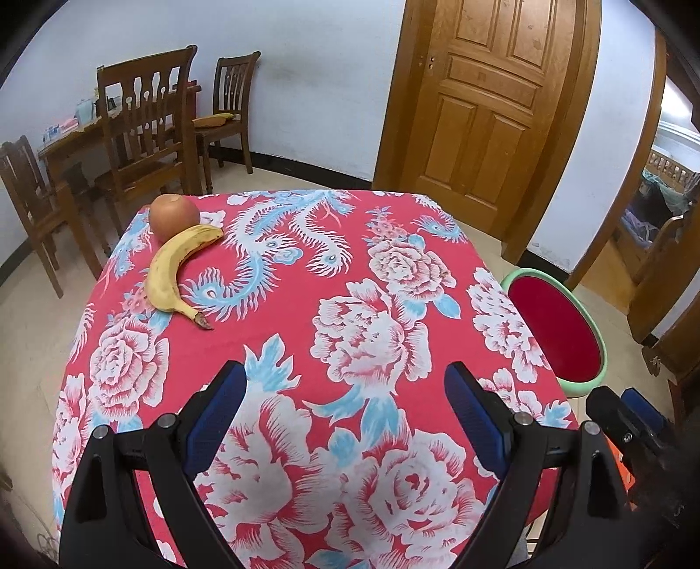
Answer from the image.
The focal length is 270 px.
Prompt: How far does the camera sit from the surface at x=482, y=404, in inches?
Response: Roughly 3 in

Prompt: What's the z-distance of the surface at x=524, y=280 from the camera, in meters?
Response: Roughly 0.41 m

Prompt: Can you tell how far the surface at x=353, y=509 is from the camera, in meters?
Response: Roughly 0.15 m

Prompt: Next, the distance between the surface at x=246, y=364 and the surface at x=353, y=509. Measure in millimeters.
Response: Roughly 152 mm

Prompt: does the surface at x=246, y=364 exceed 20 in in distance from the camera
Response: No

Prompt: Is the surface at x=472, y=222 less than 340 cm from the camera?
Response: Yes

